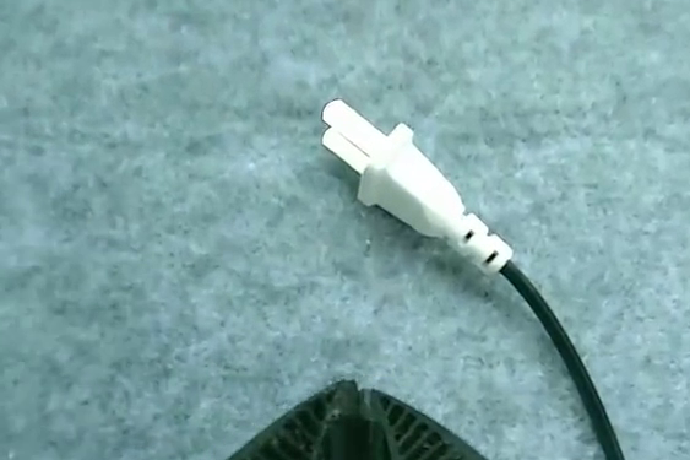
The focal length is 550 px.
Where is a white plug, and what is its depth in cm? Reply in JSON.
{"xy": [401, 183], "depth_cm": 12.1}
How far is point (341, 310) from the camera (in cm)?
13.4
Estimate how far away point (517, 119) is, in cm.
14.7
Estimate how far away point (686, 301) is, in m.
0.141
